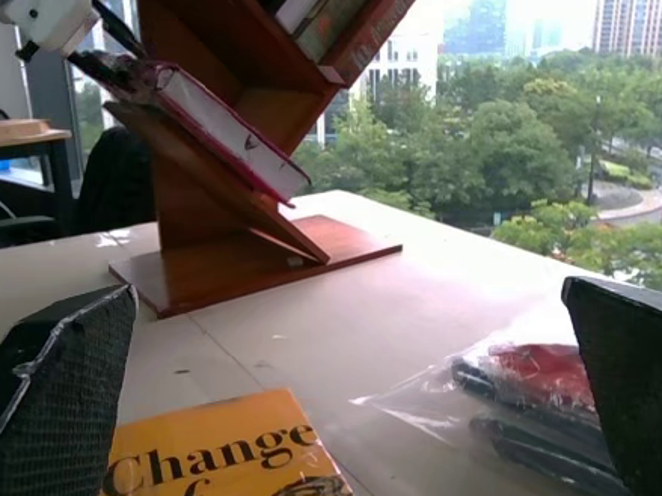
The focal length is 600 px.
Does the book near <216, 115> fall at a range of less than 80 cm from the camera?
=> yep
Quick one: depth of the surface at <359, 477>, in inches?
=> 12.7 in
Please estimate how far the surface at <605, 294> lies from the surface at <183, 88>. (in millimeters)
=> 419 mm
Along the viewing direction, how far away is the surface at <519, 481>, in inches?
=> 12.5 in
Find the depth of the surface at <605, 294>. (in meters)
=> 0.091 m
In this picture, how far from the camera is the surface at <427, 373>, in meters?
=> 0.426 m
